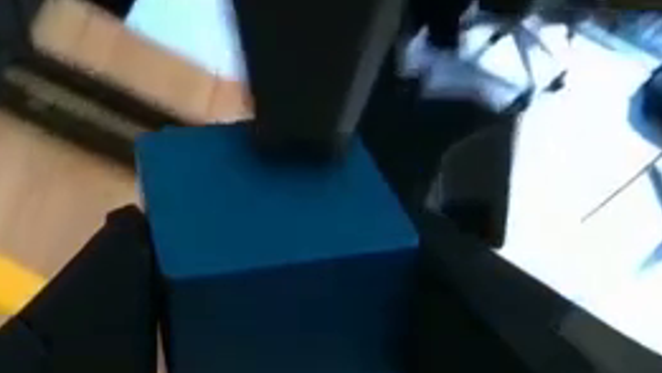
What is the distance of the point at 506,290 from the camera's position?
0.279 ft

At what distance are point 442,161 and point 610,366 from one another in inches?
5.74

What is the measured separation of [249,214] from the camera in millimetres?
98

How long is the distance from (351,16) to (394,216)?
0.028 m

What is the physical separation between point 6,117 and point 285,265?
58.3 cm

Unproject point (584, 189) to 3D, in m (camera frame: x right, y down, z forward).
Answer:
(0.976, -0.001, 3.460)

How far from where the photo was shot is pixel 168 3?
108.0cm

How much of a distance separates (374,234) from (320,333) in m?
0.013

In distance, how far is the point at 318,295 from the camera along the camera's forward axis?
0.095 meters

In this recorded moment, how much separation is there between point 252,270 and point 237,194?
0.014m

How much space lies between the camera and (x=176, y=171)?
0.104 meters

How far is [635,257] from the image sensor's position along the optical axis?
3306 millimetres

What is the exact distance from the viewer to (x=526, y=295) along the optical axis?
0.277ft

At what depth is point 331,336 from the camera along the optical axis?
0.098 meters

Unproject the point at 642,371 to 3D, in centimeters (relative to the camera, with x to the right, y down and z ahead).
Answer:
(2.4, 1.4, 7.1)

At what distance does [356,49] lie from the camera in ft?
0.356

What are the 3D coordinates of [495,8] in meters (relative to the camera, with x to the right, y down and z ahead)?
(0.032, -0.036, 0.169)

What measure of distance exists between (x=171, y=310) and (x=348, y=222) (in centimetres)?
2.3
